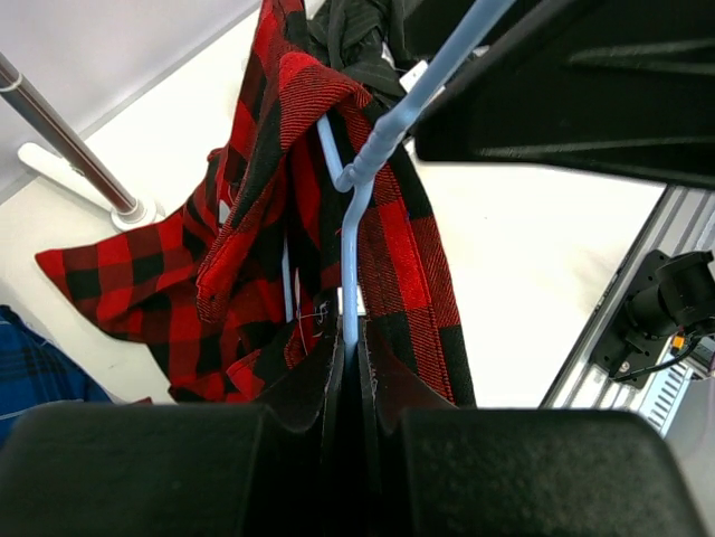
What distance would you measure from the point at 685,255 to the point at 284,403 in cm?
54.0

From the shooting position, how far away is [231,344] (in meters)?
0.493

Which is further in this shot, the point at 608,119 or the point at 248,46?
the point at 248,46

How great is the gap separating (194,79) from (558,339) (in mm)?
648

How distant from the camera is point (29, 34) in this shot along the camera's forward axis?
0.501m

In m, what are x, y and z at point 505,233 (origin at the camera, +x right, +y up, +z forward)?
(0.205, 0.055, 0.610)

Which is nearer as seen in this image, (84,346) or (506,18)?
(506,18)

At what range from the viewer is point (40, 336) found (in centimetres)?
51.1

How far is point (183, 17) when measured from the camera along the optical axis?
2.161 ft

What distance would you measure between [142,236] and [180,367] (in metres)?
0.172

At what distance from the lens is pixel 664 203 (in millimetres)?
649

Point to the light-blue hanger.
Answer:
(354, 239)

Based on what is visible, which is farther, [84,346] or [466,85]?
[84,346]

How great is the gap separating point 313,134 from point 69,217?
0.554 meters

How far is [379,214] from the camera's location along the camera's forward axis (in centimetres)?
14.7

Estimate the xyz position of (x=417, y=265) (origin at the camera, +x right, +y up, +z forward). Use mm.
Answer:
(19, 2, 145)

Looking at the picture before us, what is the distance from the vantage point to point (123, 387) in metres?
0.498

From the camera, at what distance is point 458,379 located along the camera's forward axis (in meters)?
0.141
